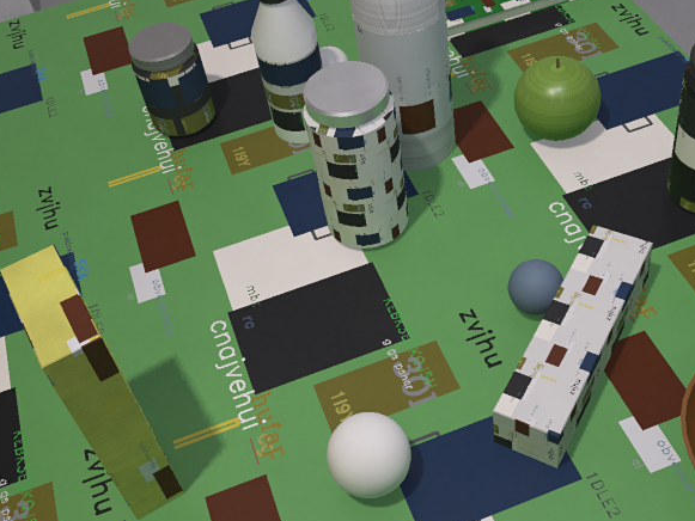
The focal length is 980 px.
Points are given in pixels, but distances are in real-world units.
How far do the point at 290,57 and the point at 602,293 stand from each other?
338 millimetres

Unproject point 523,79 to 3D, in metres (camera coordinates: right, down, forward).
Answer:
(0.154, -0.159, 0.854)

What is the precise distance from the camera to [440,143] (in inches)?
34.16

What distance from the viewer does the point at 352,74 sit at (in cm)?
74.2

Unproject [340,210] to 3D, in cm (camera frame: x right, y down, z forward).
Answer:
(-0.6, -4.0, 79.3)

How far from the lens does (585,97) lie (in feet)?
2.736

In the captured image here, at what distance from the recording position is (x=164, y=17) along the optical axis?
1.092 m

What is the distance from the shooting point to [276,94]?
34.87 inches

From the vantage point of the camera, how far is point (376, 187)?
769mm

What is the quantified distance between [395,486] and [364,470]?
0.098ft

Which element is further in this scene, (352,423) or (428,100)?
(428,100)

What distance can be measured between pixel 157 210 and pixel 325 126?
23.0 cm

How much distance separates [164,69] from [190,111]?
0.053m

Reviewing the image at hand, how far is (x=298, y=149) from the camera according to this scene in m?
0.920

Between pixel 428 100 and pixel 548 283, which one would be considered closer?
pixel 548 283

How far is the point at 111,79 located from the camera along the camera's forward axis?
1.029 m
